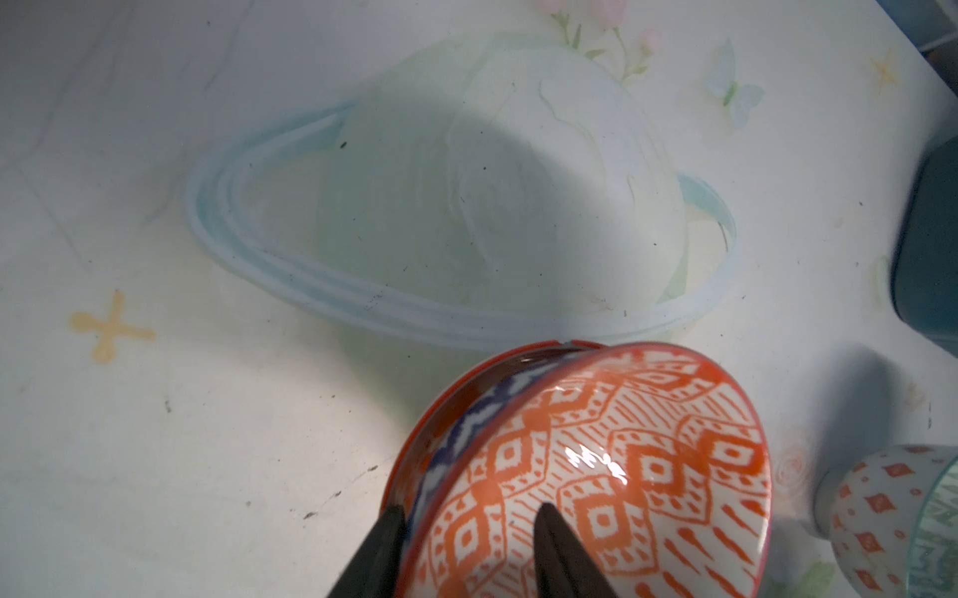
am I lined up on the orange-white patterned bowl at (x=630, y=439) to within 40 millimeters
no
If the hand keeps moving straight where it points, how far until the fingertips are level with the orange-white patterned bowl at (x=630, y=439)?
30 millimeters
